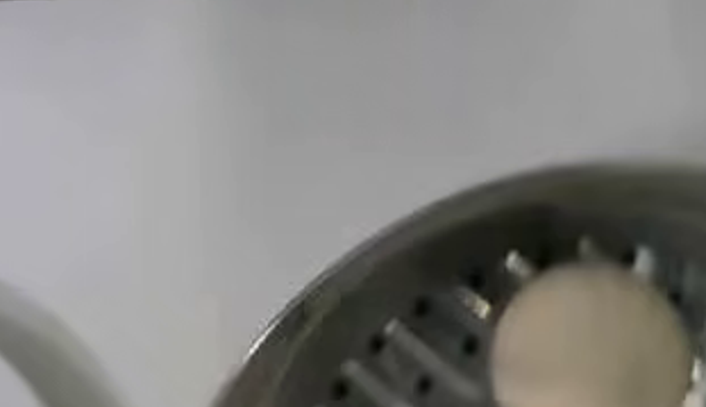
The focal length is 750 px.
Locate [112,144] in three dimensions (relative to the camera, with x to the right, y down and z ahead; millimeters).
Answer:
(-134, -32, 461)

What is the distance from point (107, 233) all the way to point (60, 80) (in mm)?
90

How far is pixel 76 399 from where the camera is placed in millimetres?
453

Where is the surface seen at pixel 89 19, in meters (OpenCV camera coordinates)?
(-0.145, -0.102, 0.468)

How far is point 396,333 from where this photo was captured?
292 millimetres

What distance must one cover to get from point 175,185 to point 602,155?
25.1cm

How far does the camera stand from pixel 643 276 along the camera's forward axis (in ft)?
0.93

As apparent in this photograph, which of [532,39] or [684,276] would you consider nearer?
[684,276]

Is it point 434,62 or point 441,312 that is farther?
point 434,62

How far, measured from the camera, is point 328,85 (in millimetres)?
454

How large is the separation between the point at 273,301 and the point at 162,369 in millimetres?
74

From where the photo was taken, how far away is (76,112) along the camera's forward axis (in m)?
0.47

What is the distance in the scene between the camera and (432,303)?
0.29 m

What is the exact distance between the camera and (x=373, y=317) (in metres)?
0.29

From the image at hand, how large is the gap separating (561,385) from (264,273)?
9.44 inches

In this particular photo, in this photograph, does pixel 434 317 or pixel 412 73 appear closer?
pixel 434 317

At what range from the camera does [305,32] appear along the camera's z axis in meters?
0.46

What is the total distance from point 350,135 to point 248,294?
110 millimetres

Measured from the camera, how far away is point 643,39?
0.44 meters

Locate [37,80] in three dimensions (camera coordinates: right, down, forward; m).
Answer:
(-0.174, -0.067, 0.468)

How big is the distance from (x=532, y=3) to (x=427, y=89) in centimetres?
8.3
